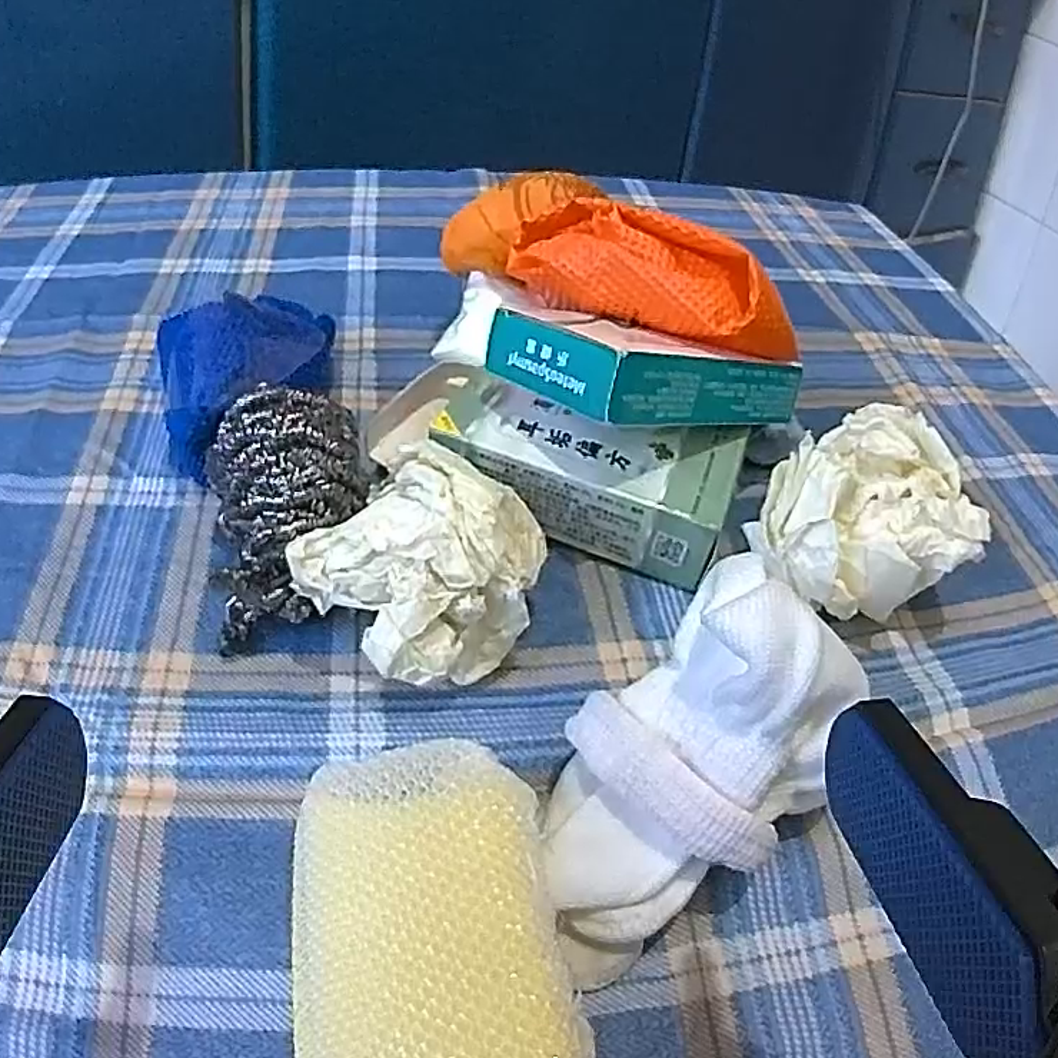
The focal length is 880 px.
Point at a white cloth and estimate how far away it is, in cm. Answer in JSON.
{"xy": [448, 552], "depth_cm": 19.2}
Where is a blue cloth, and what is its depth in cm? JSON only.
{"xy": [233, 345], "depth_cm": 26.1}
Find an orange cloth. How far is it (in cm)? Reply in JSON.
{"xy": [669, 273], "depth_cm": 24.2}
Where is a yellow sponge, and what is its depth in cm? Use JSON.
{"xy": [439, 1030], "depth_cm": 12.1}
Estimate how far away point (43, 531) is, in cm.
24.1
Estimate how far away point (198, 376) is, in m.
0.25
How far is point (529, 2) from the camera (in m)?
0.68
